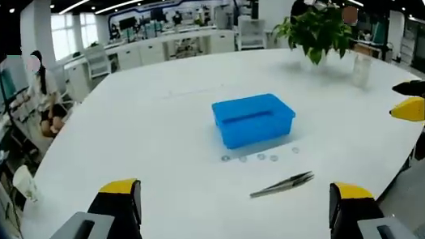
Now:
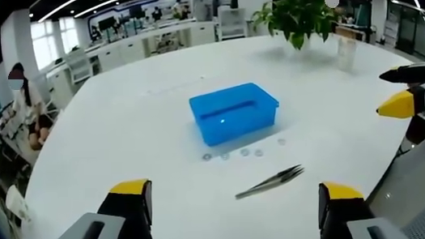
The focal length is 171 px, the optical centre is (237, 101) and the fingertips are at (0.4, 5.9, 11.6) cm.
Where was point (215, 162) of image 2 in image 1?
[233, 164]
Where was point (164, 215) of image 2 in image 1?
[176, 210]
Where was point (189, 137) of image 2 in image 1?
[206, 139]
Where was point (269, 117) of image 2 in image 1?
[286, 127]
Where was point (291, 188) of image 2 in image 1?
[301, 192]
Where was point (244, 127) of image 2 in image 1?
[262, 134]
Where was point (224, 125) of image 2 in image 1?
[244, 130]
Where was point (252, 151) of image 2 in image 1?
[268, 156]
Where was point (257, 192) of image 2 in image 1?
[270, 193]
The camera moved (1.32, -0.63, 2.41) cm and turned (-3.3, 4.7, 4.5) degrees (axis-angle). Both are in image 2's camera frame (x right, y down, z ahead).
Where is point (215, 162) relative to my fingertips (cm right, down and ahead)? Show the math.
Match in image 1: (233, 164)
Lens distortion: small
Without the rotation = (233, 164) rotated by (3.3, -4.7, -4.5) degrees = (224, 154)
Disparity in x = 224 - 215 = 9 px, too small to triangulate
Depth by eye ≈ 28.7 cm
Right of the camera ≈ -3.9 cm
Down from the camera ≈ 10.8 cm
From the fingertips = (right, down, depth) - fingertips = (-3.9, 10.8, 28.7) - (0.4, 5.9, 11.6) = (-4.3, 4.9, 17.1) cm
Between the fingers? no
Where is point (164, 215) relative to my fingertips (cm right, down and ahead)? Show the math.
Match in image 1: (176, 210)
Lens distortion: too large to triangulate
Depth by eye ≈ 19.6 cm
Right of the camera ≈ -10.8 cm
Down from the camera ≈ 16.8 cm
From the fingertips = (right, down, depth) - fingertips = (-10.8, 16.8, 19.6) - (0.4, 5.9, 11.6) = (-11.2, 10.9, 8.0) cm
Between the fingers? no
